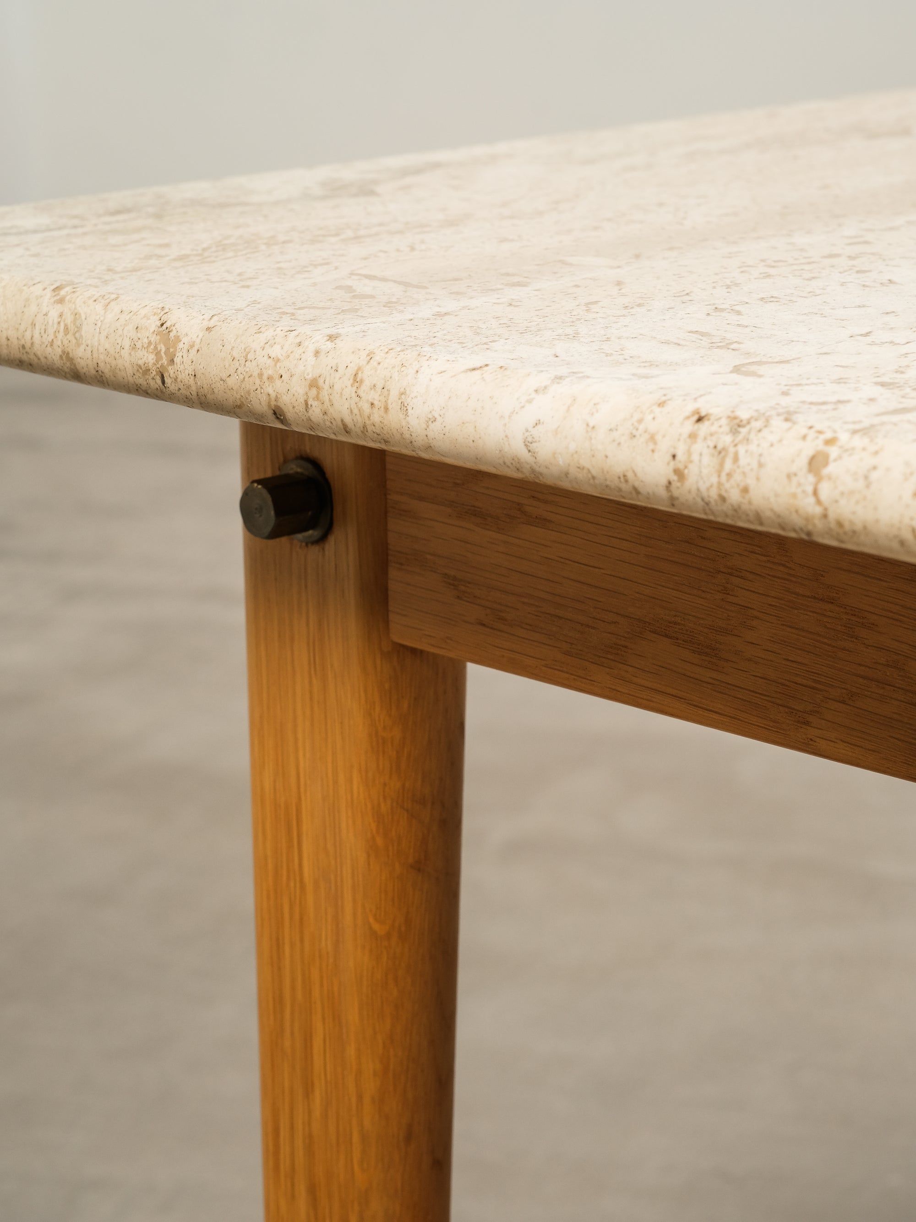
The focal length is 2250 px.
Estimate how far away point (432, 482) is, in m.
0.532
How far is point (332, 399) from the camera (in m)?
0.451
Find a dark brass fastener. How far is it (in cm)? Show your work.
Location: (290, 504)
Endpoints: (242, 515), (330, 493)
Size in pixels = sqrt((330 - 242)**2 + (515 - 493)**2) = 91 px
Physical size ~ 2.2 cm
Distance from the camera = focal length * physical size / size in pixels = 2250 * 2.2 / 91 = 54.4 cm
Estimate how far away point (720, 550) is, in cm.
48.5
